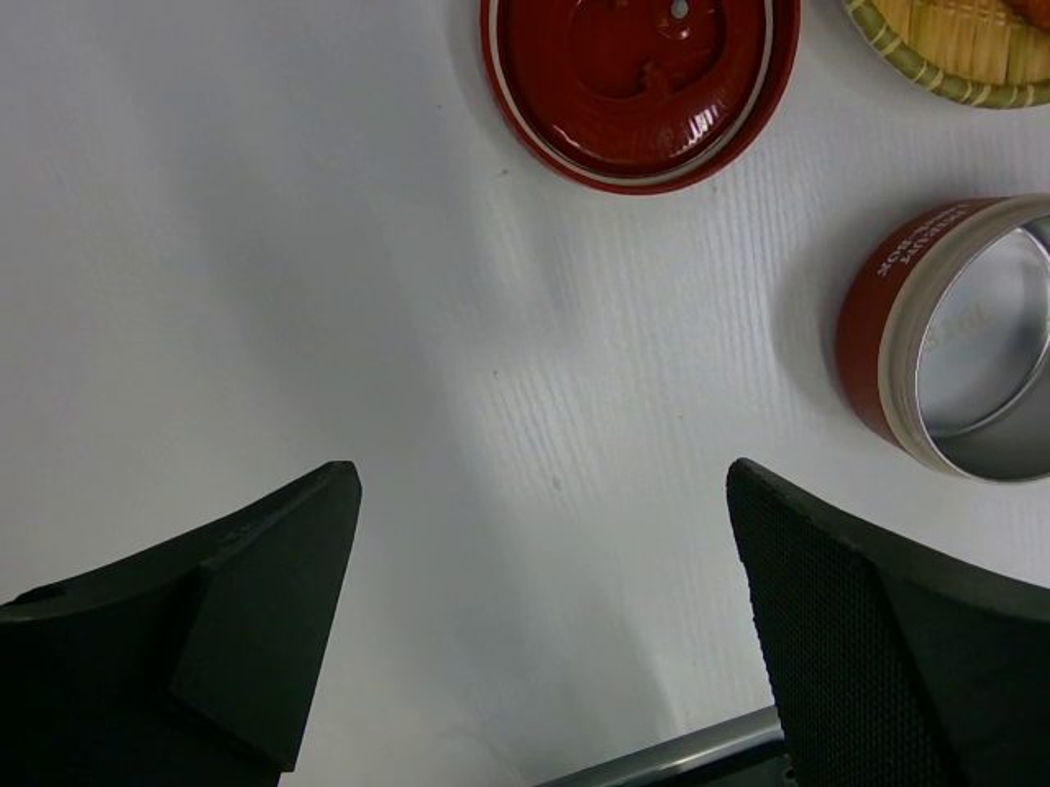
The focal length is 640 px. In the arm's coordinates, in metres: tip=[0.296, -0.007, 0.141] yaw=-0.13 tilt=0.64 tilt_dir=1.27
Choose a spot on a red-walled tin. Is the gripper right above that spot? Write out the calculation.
Red-walled tin: at (942, 345)
Spot straight below the gripper: (504, 369)
Error right in the picture ≈ 0.203 m
Error up in the picture ≈ 0.005 m
Picture right, in the arm's axes = (cos(yaw), sin(yaw)) = (cos(-0.13), sin(-0.13)) = (0.992, -0.130)
Picture up, in the arm's axes = (-sin(yaw), cos(yaw)) = (0.130, 0.992)
Move = error right × picture right + error up × picture up = 0.203 × (0.992, -0.130) + 0.005 × (0.130, 0.992) = (0.202, -0.021) m
New position = tip + move = (0.296, -0.007) + (0.202, -0.021) = (0.498, -0.028) m
Length of the move = √(0.202² + (-0.021)²) = 0.203 m
Lined up (within 0.02 m)? 0.203 ≥ 0.02, so no
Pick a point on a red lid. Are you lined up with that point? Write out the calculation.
Red lid: at (635, 97)
Spot straight below the gripper: (504, 369)
Error right in the picture ≈ 0.051 m
Error up in the picture ≈ 0.106 m
Picture right, in the arm's axes = (cos(yaw), sin(yaw)) = (cos(-0.13), sin(-0.13)) = (0.992, -0.130)
Picture up, in the arm's axes = (-sin(yaw), cos(yaw)) = (0.130, 0.992)
Move = error right × picture right + error up × picture up = 0.051 × (0.992, -0.130) + 0.106 × (0.130, 0.992) = (0.064, 0.099) m
New position = tip + move = (0.296, -0.007) + (0.064, 0.099) = (0.360, 0.092) m
Length of the move = √(0.064² + 0.099²) = 0.118 m
Lined up (within 0.02 m)? 0.118 ≥ 0.02, so no
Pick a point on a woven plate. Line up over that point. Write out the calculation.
Woven plate: at (975, 53)
Spot straight below the gripper: (504, 369)
Error right in the picture ≈ 0.184 m
Error up in the picture ≈ 0.124 m
Picture right, in the arm's axes = (cos(yaw), sin(yaw)) = (cos(-0.13), sin(-0.13)) = (0.992, -0.130)
Picture up, in the arm's axes = (-sin(yaw), cos(yaw)) = (0.130, 0.992)
Move = error right × picture right + error up × picture up = 0.184 × (0.992, -0.130) + 0.124 × (0.130, 0.992) = (0.199, 0.099) m
New position = tip + move = (0.296, -0.007) + (0.199, 0.099) = (0.495, 0.092) m
Length of the move = √(0.199² + 0.099²) = 0.222 m
Lined up already (within 0.02 m)? 0.222 ≥ 0.02, so no
